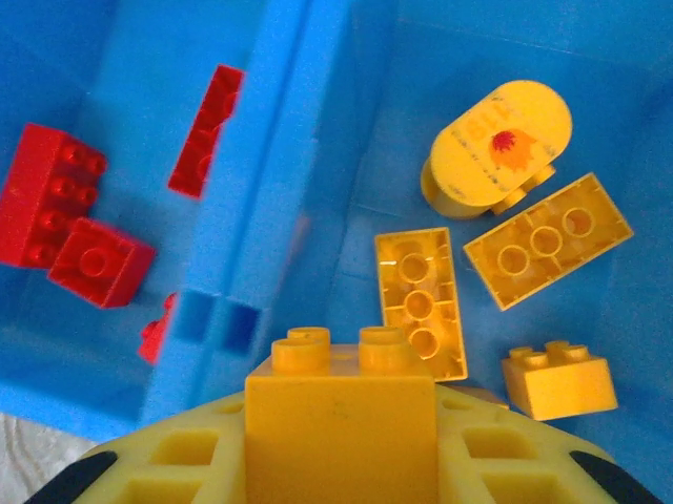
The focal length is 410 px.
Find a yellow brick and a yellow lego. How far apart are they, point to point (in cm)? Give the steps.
Yellow brick: pixel (559, 382), depth ≈ 15.9 cm
Yellow lego: pixel (414, 259), depth ≈ 18.1 cm
Offset in the image plane ≈ 7.1 cm
Depth offset = 18.1 - 15.9 = 2.2 cm
Distance = sqrt(offset in the image plane^2 + depth offset^2) = sqrt(7.1^2 + 2.2^2) = 7.4 cm
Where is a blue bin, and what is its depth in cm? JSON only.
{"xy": [271, 249], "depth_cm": 9.6}
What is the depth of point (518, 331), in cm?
19.2
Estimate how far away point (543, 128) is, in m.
0.166
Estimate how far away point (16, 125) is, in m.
0.187
